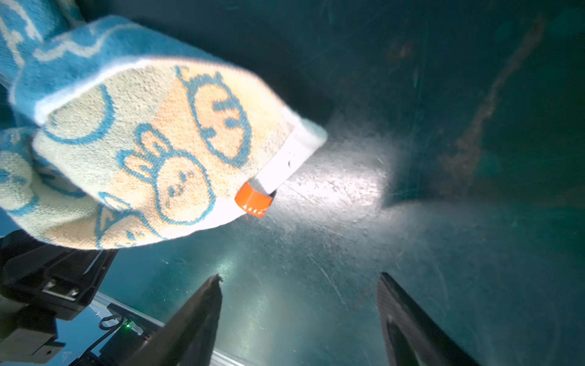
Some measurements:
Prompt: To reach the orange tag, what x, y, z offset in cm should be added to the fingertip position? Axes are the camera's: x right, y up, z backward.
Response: (-2.2, 3.5, -2.1)

